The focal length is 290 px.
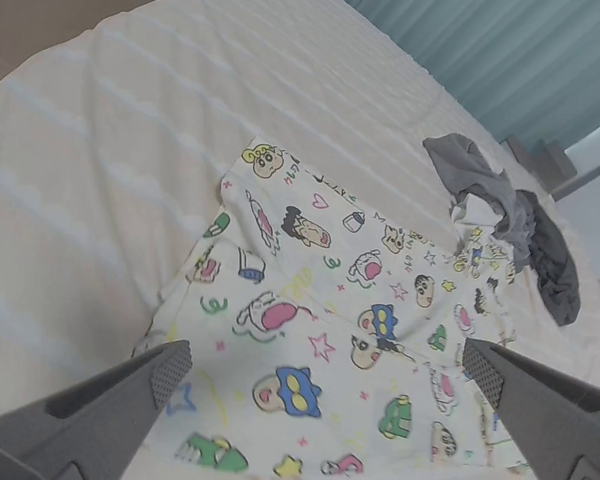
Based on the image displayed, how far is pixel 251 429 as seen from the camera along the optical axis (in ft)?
0.622

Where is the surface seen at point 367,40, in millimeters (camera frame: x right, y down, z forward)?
(210, -640, 787)

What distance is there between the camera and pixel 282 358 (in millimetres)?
226

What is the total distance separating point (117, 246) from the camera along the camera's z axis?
206 mm

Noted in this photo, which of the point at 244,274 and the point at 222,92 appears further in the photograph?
the point at 222,92

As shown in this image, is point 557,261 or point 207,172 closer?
point 207,172

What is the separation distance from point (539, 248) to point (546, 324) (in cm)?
23.5

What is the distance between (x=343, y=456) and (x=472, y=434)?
0.204m

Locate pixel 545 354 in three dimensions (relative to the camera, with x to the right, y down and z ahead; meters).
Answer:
(0.550, 0.283, 0.517)

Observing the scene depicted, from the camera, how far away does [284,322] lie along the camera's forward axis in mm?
240

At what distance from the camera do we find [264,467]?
18.3 centimetres

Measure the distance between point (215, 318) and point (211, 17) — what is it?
0.482m

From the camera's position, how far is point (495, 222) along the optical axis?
0.508 metres

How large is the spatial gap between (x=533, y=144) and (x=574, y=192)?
43.8cm

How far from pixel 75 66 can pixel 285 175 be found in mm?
270

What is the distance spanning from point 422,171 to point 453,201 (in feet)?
0.341

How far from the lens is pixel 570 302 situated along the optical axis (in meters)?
0.628

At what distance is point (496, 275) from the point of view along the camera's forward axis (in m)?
0.483

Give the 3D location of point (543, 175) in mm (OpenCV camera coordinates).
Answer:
(1641, -396, 1541)

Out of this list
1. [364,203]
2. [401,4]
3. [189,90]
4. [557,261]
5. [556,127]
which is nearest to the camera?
[189,90]

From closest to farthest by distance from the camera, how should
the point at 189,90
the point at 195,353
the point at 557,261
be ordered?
the point at 195,353 < the point at 189,90 < the point at 557,261

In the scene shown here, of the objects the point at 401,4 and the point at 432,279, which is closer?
the point at 432,279

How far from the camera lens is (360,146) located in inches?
18.00
